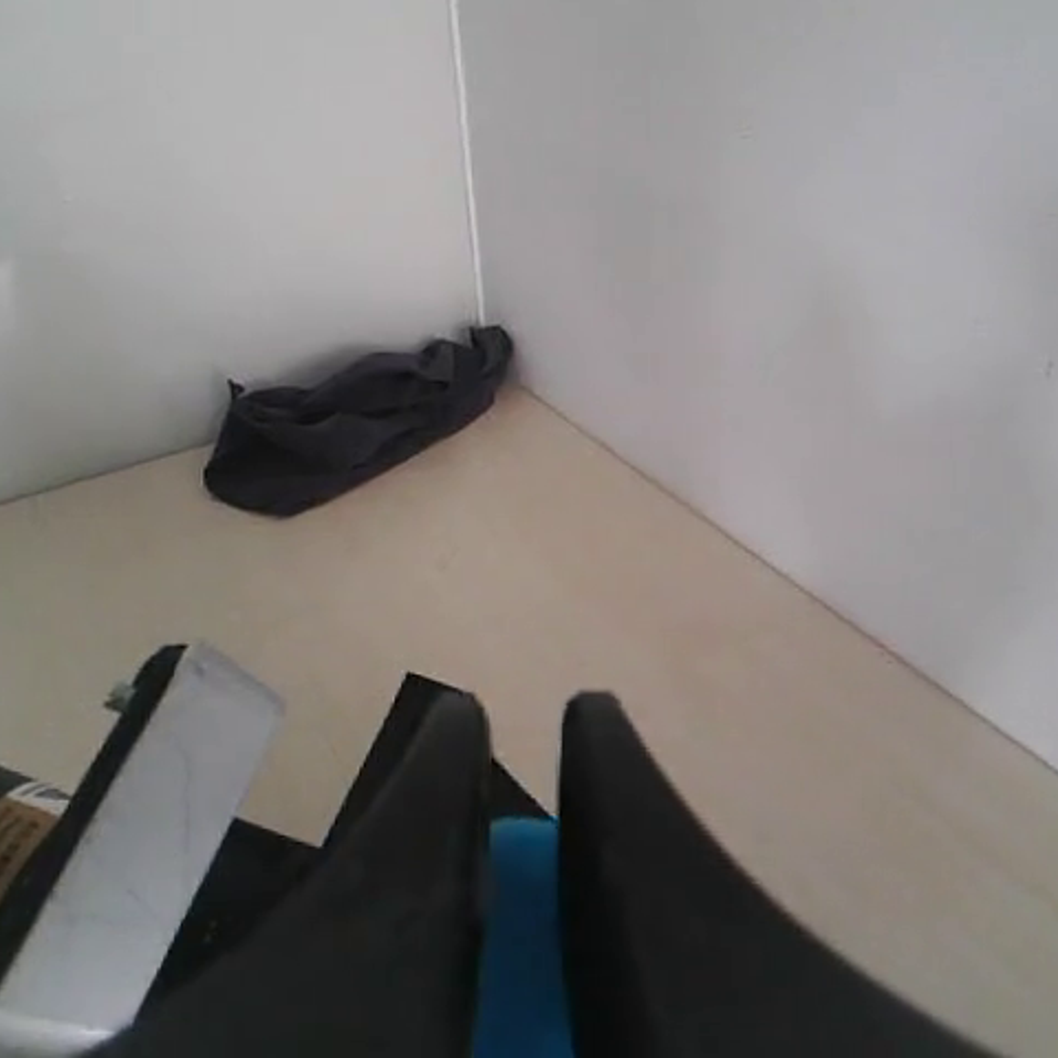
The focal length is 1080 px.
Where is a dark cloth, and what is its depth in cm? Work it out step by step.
Pixel: (358, 417)
Edge pixels: (207, 461), (497, 395)
Size in pixels = √((497 - 207)² + (461 - 395)²) = 297 px
Actual size ≈ 22.9 cm
Depth = focal length · actual size / size in pixels = 1080 · 22.9 / 297 = 83.3 cm
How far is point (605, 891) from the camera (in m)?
0.077
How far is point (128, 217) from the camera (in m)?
0.718
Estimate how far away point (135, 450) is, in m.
0.792
